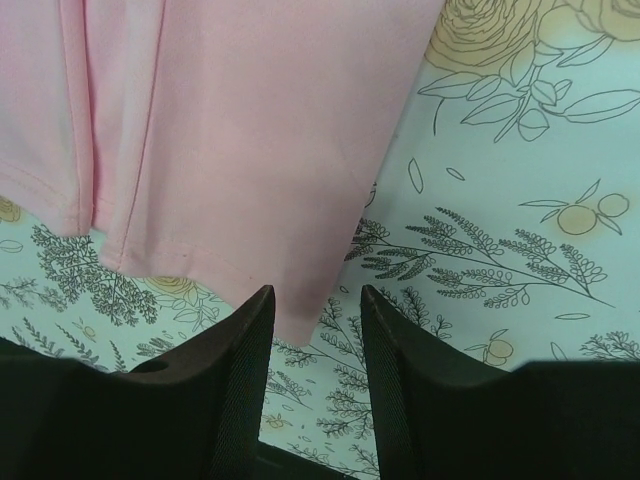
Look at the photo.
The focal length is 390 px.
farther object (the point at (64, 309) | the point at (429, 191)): the point at (64, 309)
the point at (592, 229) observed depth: 13 cm
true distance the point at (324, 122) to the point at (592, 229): 10 cm
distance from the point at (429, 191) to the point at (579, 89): 5 cm
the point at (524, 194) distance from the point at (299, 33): 9 cm
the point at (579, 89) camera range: 12 cm
